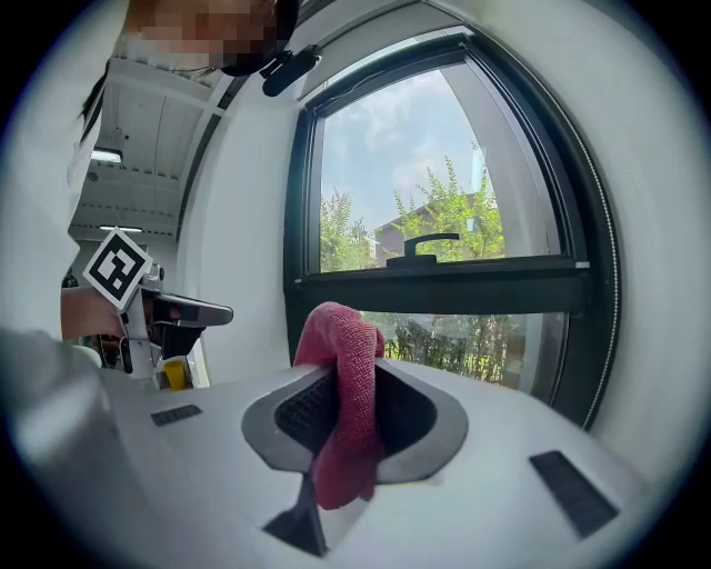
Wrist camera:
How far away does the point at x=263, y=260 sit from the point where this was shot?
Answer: Around 43.9 cm.
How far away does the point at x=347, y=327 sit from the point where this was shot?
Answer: Around 9.5 cm.
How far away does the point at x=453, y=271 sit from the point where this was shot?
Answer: Around 29.1 cm.
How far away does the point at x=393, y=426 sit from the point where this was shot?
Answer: Around 7.4 cm.
